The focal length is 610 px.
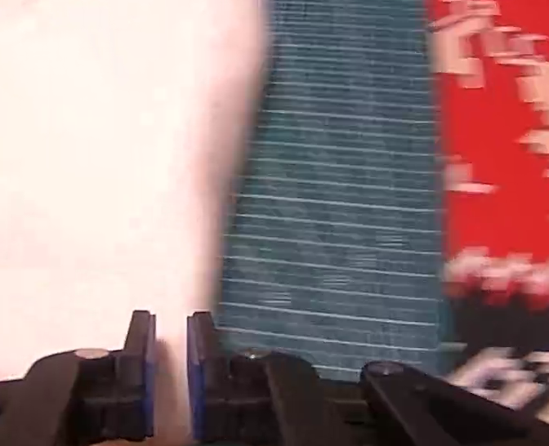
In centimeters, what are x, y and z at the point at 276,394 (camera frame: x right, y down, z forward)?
(0.1, 2.5, 8.5)

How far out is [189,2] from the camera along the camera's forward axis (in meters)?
0.255

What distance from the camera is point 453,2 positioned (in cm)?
33.7

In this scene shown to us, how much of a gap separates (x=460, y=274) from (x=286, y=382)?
15.8 cm

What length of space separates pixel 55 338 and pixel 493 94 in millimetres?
235

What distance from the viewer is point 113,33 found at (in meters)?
0.245

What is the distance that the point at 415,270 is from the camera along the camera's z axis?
0.231 m

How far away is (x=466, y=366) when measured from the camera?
0.683 ft

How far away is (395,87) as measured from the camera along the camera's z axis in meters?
0.290

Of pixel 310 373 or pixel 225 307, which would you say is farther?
pixel 225 307

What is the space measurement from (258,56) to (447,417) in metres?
0.215

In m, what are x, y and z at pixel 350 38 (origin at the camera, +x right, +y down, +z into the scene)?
(0.043, -0.097, 0.314)

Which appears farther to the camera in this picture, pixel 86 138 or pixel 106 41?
pixel 106 41

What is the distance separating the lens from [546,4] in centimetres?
33.5

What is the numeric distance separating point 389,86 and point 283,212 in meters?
0.093

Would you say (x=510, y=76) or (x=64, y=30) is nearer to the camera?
(x=64, y=30)

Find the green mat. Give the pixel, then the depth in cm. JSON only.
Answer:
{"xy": [324, 149], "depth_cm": 26.8}

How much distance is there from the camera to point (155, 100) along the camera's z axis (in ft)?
0.742
